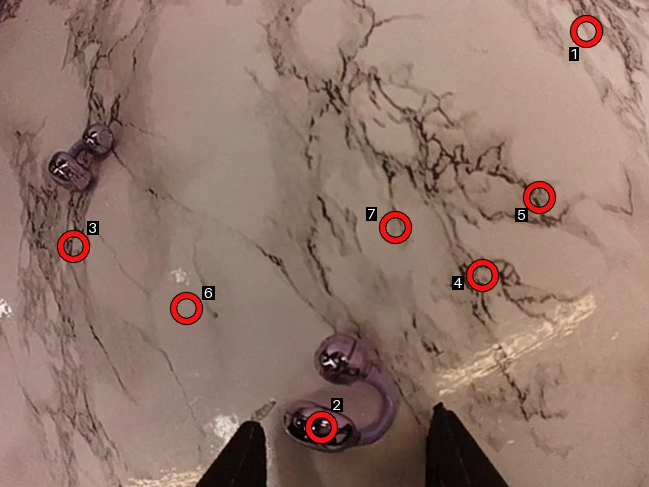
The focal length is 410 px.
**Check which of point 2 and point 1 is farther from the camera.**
point 1

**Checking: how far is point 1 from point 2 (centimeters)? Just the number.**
16.5

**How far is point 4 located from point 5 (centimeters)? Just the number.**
3.0

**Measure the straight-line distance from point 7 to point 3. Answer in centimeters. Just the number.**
11.6

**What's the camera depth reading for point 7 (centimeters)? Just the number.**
11.6

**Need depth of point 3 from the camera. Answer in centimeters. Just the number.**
13.5

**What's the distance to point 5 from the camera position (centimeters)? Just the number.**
11.0

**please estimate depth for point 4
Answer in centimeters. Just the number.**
10.7

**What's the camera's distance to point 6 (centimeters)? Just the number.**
12.0

